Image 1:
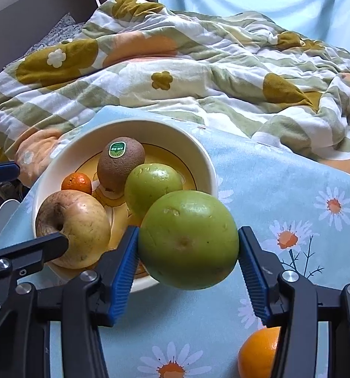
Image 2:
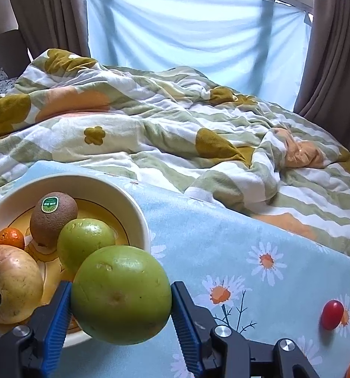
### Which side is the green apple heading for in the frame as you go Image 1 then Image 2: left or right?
Left

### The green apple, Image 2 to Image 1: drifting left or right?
Right

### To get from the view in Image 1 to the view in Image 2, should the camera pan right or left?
Right

